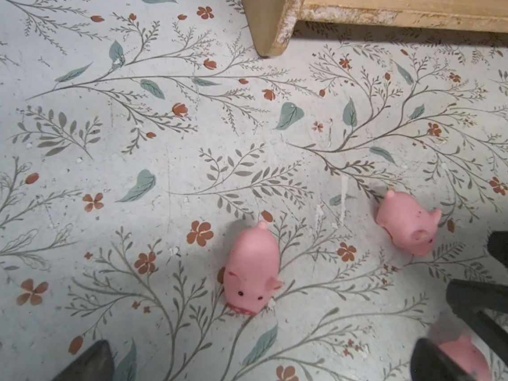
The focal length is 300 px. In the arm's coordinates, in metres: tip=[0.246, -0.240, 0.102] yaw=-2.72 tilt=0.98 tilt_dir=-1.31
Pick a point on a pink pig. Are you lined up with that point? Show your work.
Pink pig: pixel (250, 281)
Going straight down, the gripper lands at: (221, 360)
Offset right in the picture ≈ 0.011 m
Offset up in the picture ≈ 0.035 m
Picture right, in the arm's axes = (cos(yaw), sin(yaw)) = (cos(-2.72), sin(-2.72)) = (-0.912, -0.409)
Picture up, in the arm's axes = (-sin(yaw), cos(yaw)) = (0.409, -0.912)
Move = offset right × picture right + offset up × picture up = 0.011 × (-0.912, -0.409) + 0.035 × (0.409, -0.912) = (0.004, -0.036) m
New position = tip + move = (0.246, -0.240) + (0.004, -0.036) = (0.250, -0.276) m
Distance to move = √(0.004² + (-0.036)²) = 0.036 m
Lined up (within 0.02 m)? 0.036 ≥ 0.02, so no
